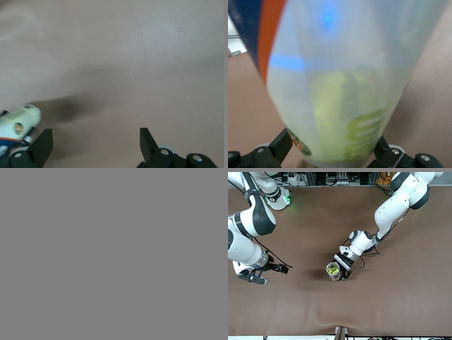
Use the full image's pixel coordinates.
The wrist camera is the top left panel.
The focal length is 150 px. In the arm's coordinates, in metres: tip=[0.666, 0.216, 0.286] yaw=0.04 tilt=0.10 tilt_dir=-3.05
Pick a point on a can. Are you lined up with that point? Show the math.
Can: pixel (13, 124)
Going straight down, the gripper lands at: (111, 84)
Gap right in the picture ≈ -0.224 m
Gap up in the picture ≈ -0.072 m
Picture right, in the arm's axes = (cos(yaw), sin(yaw)) = (cos(0.04), sin(0.04)) = (0.999, 0.040)
Picture up, in the arm's axes = (-sin(yaw), cos(yaw)) = (-0.040, 0.999)
Move = gap right × picture right + gap up × picture up = -0.224 × (0.999, 0.040) + (-0.072) × (-0.040, 0.999) = (-0.221, -0.081) m
New position = tip + move = (0.666, 0.216) + (-0.221, -0.081) = (0.445, 0.135) m
Distance to move = √((-0.221)² + (-0.081)²) = 0.235 m
Lined up (within 0.02 m)? 0.235 ≥ 0.02, so no
